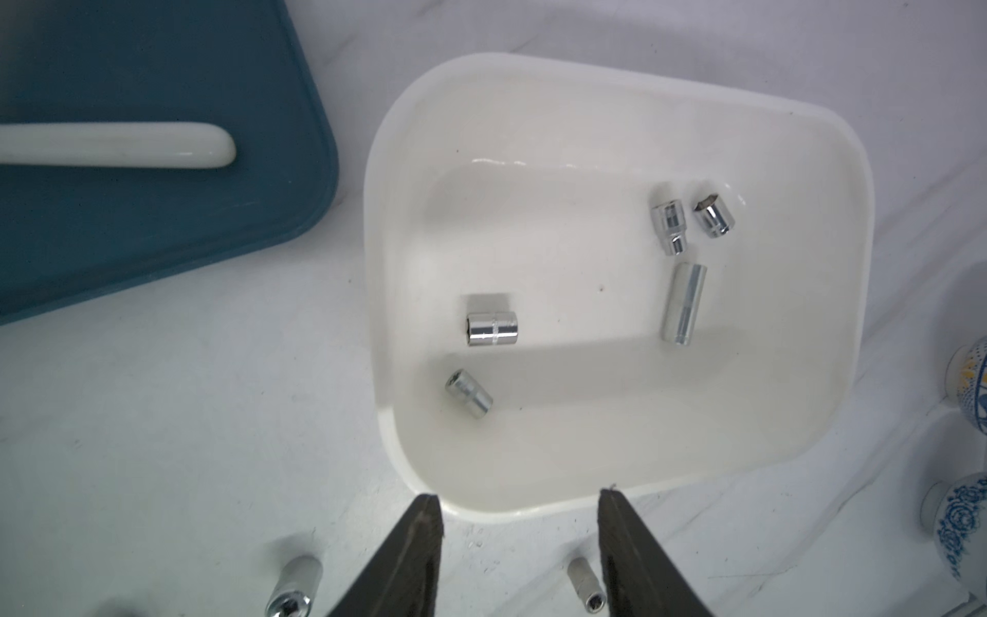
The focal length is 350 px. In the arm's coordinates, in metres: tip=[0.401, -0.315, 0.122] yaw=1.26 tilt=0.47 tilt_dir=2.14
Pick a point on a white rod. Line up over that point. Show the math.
White rod: pixel (117, 152)
Where the gripper would land: (451, 389)
Error right in the picture: about -0.124 m
Error up in the picture: about 0.100 m
Picture right, in the arm's axes = (cos(yaw), sin(yaw)) = (cos(1.26), sin(1.26)) = (0.306, 0.952)
Picture up, in the arm's axes = (-sin(yaw), cos(yaw)) = (-0.952, 0.306)
Move = error right * picture right + error up * picture up = -0.124 * (0.306, 0.952) + 0.100 * (-0.952, 0.306) = (-0.133, -0.087) m
Target = tip + move = (0.401, -0.315) + (-0.133, -0.087) = (0.268, -0.402) m
Length of the move = sqrt((-0.133)^2 + (-0.087)^2) = 0.159 m
Lined up before moving (within 0.02 m)? 0.159 >= 0.02, so no
